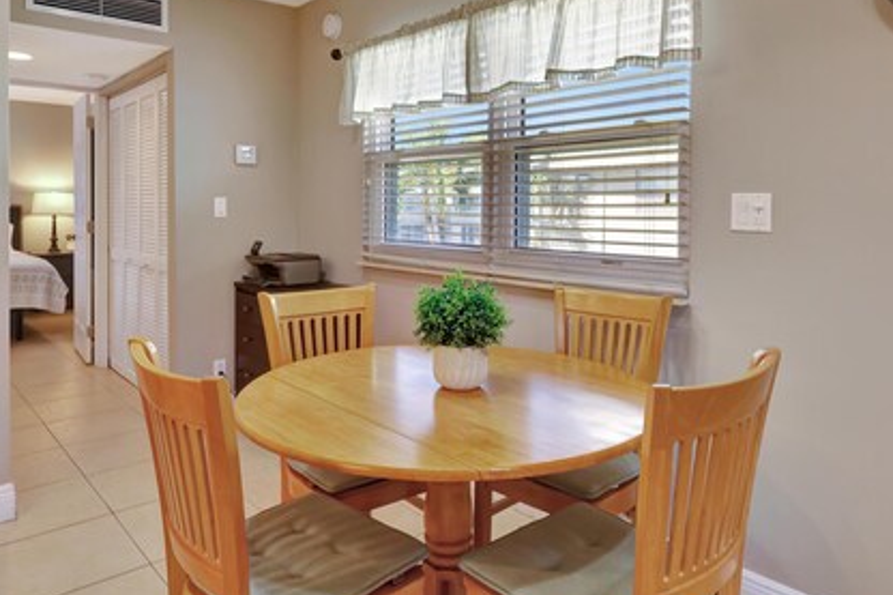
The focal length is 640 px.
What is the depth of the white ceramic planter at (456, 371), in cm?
165.7
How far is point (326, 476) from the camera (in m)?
1.773
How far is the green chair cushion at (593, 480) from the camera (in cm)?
174.5
